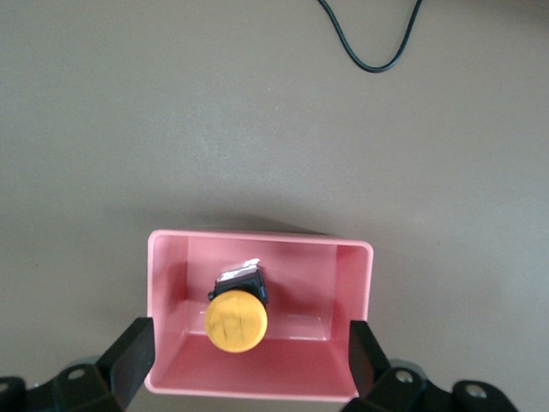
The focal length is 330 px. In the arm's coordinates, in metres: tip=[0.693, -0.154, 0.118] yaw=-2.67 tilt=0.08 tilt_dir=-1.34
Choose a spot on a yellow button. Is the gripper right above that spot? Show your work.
Yellow button: at (235, 315)
Where the gripper would land: (257, 300)
Error right in the picture ≈ -0.013 m
Error up in the picture ≈ -0.009 m
Picture right, in the arm's axes = (cos(yaw), sin(yaw)) = (cos(-2.67), sin(-2.67)) = (-0.891, -0.454)
Picture up, in the arm's axes = (-sin(yaw), cos(yaw)) = (0.454, -0.891)
Move = error right × picture right + error up × picture up = -0.013 × (-0.891, -0.454) + (-0.009) × (0.454, -0.891) = (0.007, 0.014) m
Goal = tip + move = (0.693, -0.154) + (0.007, 0.014) = (0.700, -0.140) m
Length of the move = √(0.007² + 0.014²) = 0.016 m
Lined up (within 0.02 m)? 0.016 < 0.02, so yes
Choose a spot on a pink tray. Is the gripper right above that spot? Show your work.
Pink tray: at (317, 275)
Where the gripper would land: (257, 300)
Error right in the picture ≈ 0.049 m
Error up in the picture ≈ -0.004 m
Picture right, in the arm's axes = (cos(yaw), sin(yaw)) = (cos(-2.67), sin(-2.67)) = (-0.891, -0.454)
Picture up, in the arm's axes = (-sin(yaw), cos(yaw)) = (0.454, -0.891)
Move = error right × picture right + error up × picture up = 0.049 × (-0.891, -0.454) + (-0.004) × (0.454, -0.891) = (-0.045, -0.019) m
Goal = tip + move = (0.693, -0.154) + (-0.045, -0.019) = (0.648, -0.173) m
Length of the move = √((-0.045)² + (-0.019)²) = 0.049 m
Lined up (within 0.02 m)? 0.049 ≥ 0.02, so no
